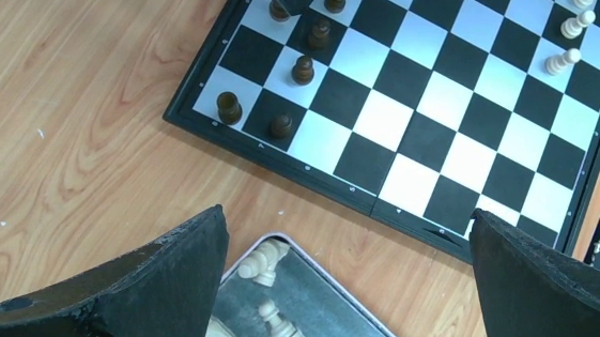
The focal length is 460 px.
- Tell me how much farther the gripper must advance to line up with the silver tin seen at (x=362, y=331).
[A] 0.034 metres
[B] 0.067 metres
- A
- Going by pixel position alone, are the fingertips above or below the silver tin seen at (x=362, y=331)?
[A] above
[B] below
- A
